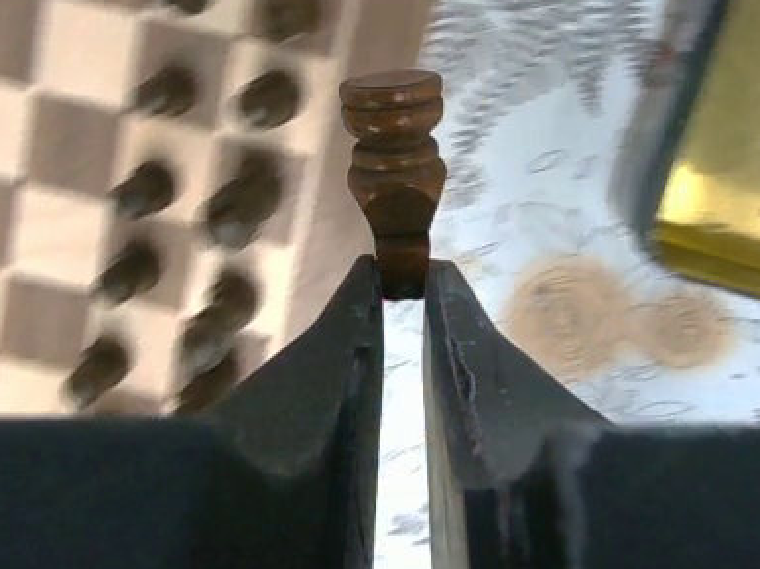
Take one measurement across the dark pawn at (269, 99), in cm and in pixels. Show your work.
Actual size ≈ 2.0 cm
Endpoints: (240, 114), (299, 85)
Size in the image = √((299 − 240)² + (114 − 85)²) = 66 px
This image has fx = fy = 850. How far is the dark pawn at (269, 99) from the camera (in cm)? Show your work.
Depth = focal length × actual size / size in the image = 850 × 2.0 / 66 = 25.8 cm
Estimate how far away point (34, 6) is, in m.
0.260
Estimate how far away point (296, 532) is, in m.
0.045
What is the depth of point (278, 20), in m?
0.255
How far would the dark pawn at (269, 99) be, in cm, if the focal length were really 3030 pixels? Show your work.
Depth = focal length × actual size / size in the image = 3030 × 2.0 / 66 = 91.8 cm
